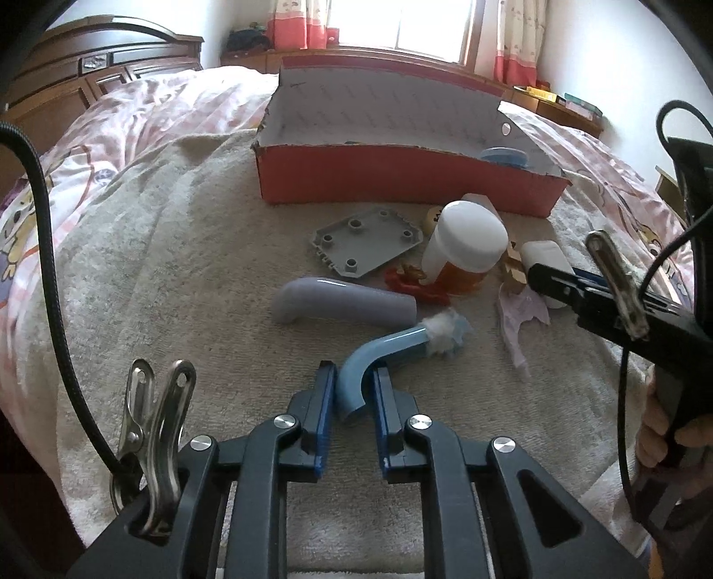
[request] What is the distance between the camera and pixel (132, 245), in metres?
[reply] Depth: 0.146 metres.
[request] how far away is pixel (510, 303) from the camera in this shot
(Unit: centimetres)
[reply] Maybe 15.6 centimetres.
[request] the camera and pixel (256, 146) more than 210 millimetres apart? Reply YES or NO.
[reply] NO
